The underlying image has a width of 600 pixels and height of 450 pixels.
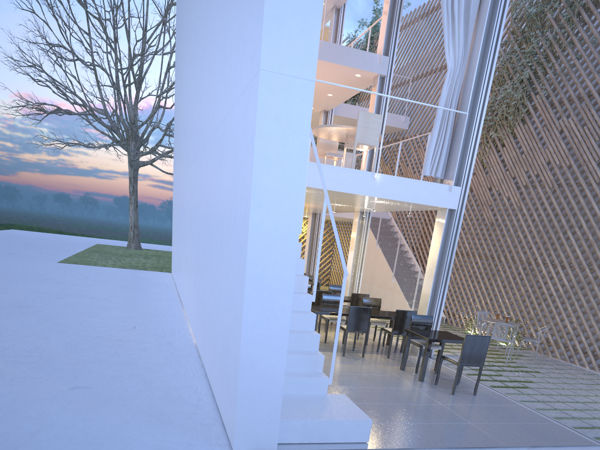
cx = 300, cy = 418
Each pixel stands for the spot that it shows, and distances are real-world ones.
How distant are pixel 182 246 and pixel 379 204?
2459mm

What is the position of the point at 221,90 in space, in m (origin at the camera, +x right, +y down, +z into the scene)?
(-0.40, -1.67, 2.45)

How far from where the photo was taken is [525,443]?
2.54m

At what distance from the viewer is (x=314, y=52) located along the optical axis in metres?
1.60

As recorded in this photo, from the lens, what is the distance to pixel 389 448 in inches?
89.7

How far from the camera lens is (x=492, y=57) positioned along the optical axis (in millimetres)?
3562

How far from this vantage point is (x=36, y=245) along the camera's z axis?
36.7 feet

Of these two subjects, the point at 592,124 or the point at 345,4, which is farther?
the point at 345,4

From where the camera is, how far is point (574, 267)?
192 inches

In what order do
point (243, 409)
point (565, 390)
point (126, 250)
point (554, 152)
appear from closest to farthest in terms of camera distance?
point (243, 409)
point (565, 390)
point (554, 152)
point (126, 250)

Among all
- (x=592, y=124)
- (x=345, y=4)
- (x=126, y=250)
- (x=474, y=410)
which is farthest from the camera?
(x=126, y=250)

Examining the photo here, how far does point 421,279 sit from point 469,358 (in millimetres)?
4123

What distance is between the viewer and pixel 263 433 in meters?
2.07

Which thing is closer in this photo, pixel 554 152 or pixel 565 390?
pixel 565 390

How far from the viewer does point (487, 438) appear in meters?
2.55

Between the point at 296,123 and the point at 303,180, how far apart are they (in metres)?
0.18

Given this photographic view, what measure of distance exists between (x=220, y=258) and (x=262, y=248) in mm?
783

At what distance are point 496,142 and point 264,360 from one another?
538 cm

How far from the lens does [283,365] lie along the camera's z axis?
198 centimetres

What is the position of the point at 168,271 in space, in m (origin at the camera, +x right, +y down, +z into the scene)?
(-2.46, -2.75, 9.01)

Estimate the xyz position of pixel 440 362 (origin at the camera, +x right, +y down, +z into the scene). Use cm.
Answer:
(99, -39, 340)

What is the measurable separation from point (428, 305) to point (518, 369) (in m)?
1.01
